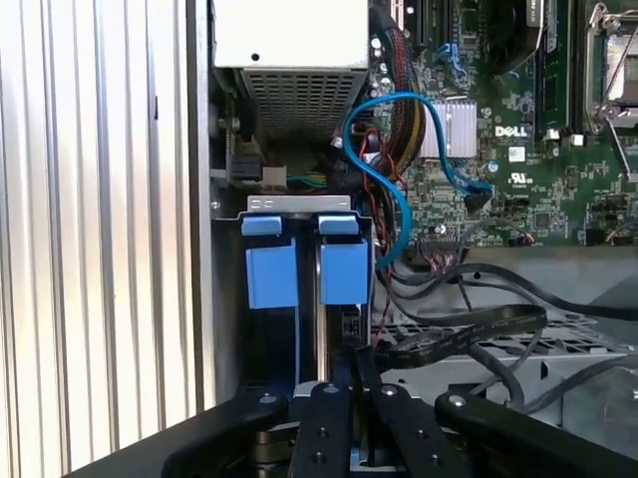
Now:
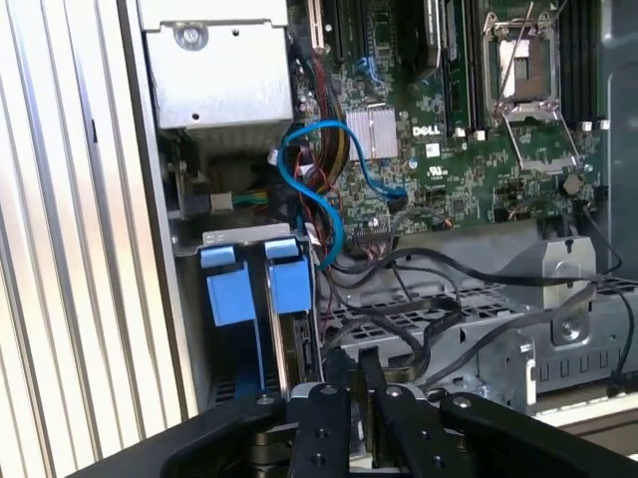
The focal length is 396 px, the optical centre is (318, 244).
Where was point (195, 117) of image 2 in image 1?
[255, 57]
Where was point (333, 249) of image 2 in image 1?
[396, 244]
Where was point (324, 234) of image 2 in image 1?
[386, 230]
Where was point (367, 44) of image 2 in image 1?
[451, 31]
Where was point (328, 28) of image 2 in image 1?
[410, 10]
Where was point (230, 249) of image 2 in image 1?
[278, 218]
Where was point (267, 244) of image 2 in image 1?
[322, 218]
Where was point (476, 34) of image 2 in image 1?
[580, 25]
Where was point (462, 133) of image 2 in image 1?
[555, 136]
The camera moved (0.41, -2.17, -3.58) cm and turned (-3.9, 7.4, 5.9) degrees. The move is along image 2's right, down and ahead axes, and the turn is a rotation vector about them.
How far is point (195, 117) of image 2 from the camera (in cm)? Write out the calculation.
Same point in image 1: (255, 57)
Lens distortion: small
With the camera's turn undone = (255, 57) rotated by (3.9, -7.4, -5.9) degrees = (176, 27)
Shift in y = 27 − 117 = -90 px
Pixels from centre = 27 − 244 = -217 px
Depth = (focal length × move down − pixels from centre × move ahead) ÷ shift = (396 × (-2.17) − (-217) × (-3.58)) ÷ (-90) = (-859.32 − 776.86) ÷ (-90) = -1636.18 ÷ (-90) = 18.2 cm
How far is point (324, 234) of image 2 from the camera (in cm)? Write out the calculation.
Same point in image 1: (386, 230)
Lens distortion: small
With the camera's turn undone = (386, 230) rotated by (3.9, -7.4, -5.9) degrees = (331, 199)
Shift in y = 199 − 234 = -35 px
Pixels from centre = 199 − 244 = -45 px
Depth = (focal length × move down − pixels from centre × move ahead) ÷ shift = (396 × (-2.17) − (-45) × (-3.58)) ÷ (-35) = (-859.32 − 161.1) ÷ (-35) = -1020.42 ÷ (-35) = 29.2 cm
